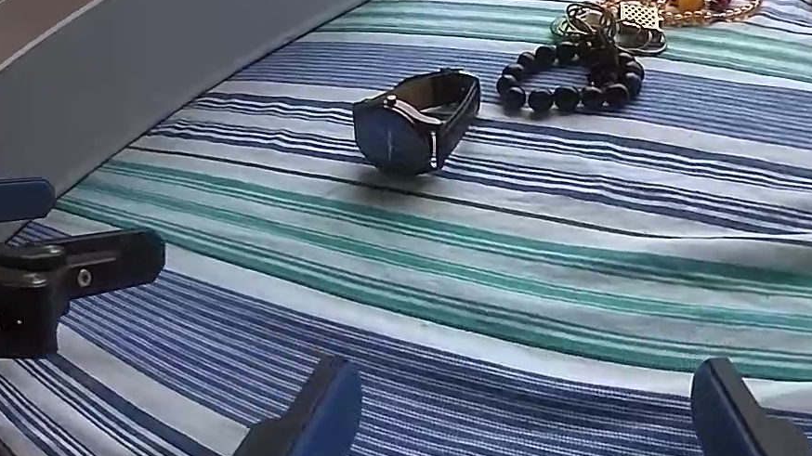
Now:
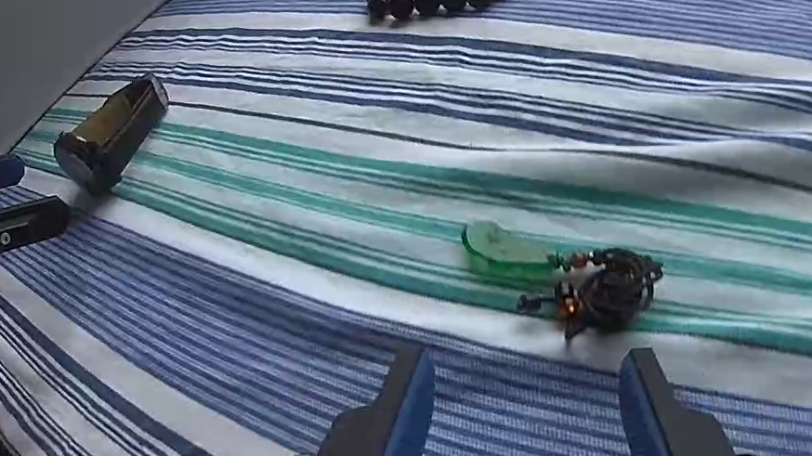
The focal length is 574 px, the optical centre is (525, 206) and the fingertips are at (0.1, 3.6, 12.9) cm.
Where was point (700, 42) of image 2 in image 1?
[809, 148]
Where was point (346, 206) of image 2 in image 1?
[532, 285]
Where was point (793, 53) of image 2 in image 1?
out of view
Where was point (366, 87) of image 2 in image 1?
[524, 175]
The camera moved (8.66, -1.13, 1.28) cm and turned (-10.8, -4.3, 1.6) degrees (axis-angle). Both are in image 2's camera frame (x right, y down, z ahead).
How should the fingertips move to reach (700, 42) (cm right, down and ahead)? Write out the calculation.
Same point in image 1: (809, 148)
Lens distortion: too large to triangulate
Depth ≈ 22.6 cm
Right of the camera ≈ 7.3 cm
Down from the camera ≈ -6.9 cm
Offset = (right, down, depth) - fingertips = (7.3, -6.9, 22.6) - (0.1, 3.6, 12.9) = (7.2, -10.5, 9.7) cm
Between the fingers? no
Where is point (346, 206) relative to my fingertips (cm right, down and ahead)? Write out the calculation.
Same point in image 1: (532, 285)
Lens distortion: small
Corrected for the turn = (532, 285) rotated by (10.8, 4.3, -1.6) degrees = (576, 176)
Parallax in x = 576 - 346 = 230 px
Pixels from centre = 576 - 525 = 51 px
Depth = (focal length × move right - pixels from centre × move ahead) / parallax = (574 × 8.66 - 51 × 1.28) / 230 = (4970.84 - 65.28) / 230 = 4905.56 / 230 = 21.3 cm
Right of the camera ≈ -6.9 cm
Down from the camera ≈ 0.0 cm
Offset = (right, down, depth) - fingertips = (-6.9, 0.0, 21.3) - (0.1, 3.6, 12.9) = (-7.0, -3.6, 8.4) cm
Between the fingers? no
